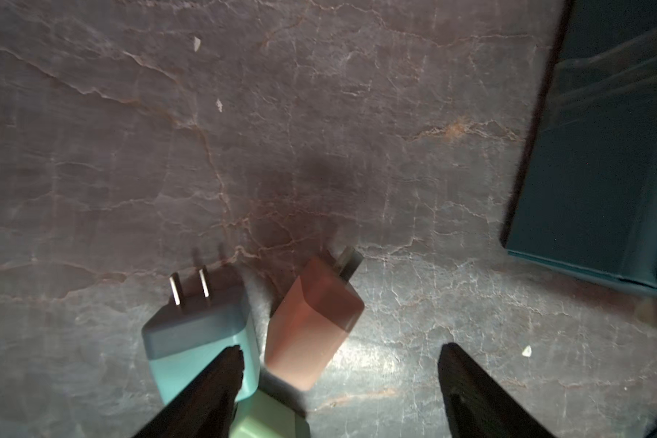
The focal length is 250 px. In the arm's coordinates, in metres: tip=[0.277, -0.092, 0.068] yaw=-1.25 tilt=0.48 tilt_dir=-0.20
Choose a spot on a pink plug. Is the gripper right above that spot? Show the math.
Pink plug: at (313, 322)
Where the gripper would land: (332, 337)
Error right in the image ~ -0.008 m
Error up in the image ~ 0.007 m
Image right, in the arm's axes = (cos(yaw), sin(yaw)) = (cos(-1.25), sin(-1.25)) = (0.315, -0.949)
Image up, in the arm's axes = (-sin(yaw), cos(yaw)) = (0.949, 0.315)
Move = error right * image right + error up * image up = -0.008 * (0.315, -0.949) + 0.007 * (0.949, 0.315) = (0.004, 0.010) m
Target = tip + move = (0.277, -0.092) + (0.004, 0.010) = (0.281, -0.082) m
Distance to move = sqrt(0.004**2 + 0.010**2) = 0.011 m
Lined up (within 0.02 m)? 0.011 < 0.02, so yes
